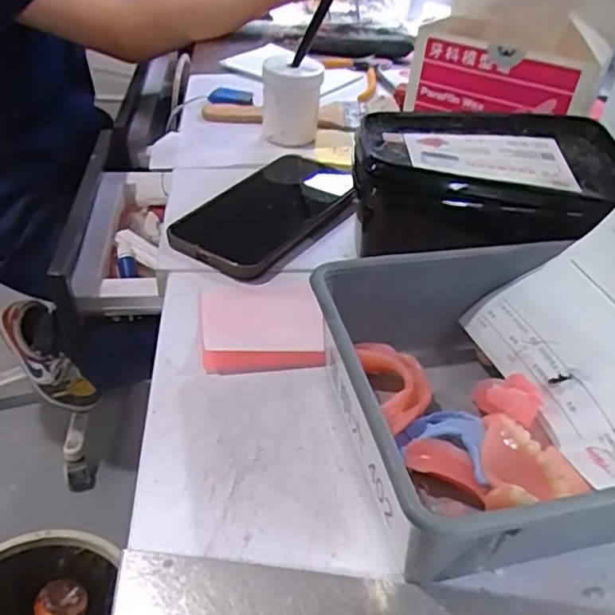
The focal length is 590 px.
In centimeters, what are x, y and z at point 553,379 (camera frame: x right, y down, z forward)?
(12.1, 3.6, 29.3)

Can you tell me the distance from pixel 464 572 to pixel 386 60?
0.703m

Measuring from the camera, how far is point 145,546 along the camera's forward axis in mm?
251

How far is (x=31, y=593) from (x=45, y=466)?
44.3 cm

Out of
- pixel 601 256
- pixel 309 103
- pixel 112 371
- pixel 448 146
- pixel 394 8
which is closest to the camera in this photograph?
pixel 601 256

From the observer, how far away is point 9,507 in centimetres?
120.6

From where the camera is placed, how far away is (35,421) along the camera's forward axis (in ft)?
4.207

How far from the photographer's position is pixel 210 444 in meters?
0.295

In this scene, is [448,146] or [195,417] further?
[448,146]

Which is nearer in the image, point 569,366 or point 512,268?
point 569,366

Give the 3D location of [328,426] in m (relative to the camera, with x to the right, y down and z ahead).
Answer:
(0.011, 0.062, 0.307)

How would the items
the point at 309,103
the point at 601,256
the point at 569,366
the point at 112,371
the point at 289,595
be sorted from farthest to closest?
the point at 112,371
the point at 309,103
the point at 601,256
the point at 569,366
the point at 289,595

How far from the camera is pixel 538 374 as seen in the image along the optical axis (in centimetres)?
29.9

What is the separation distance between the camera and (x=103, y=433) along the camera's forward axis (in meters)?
1.249

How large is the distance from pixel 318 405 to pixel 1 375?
121.7 cm

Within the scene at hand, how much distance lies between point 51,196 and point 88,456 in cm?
62.6

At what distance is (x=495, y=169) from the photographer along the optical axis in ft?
1.317

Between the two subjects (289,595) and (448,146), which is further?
(448,146)

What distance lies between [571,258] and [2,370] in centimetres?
129.2

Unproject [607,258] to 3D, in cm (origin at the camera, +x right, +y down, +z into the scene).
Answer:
(16.3, -2.7, 32.3)

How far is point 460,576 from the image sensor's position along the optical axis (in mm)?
243

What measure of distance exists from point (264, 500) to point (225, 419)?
5.3 centimetres

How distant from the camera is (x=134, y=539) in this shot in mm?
252
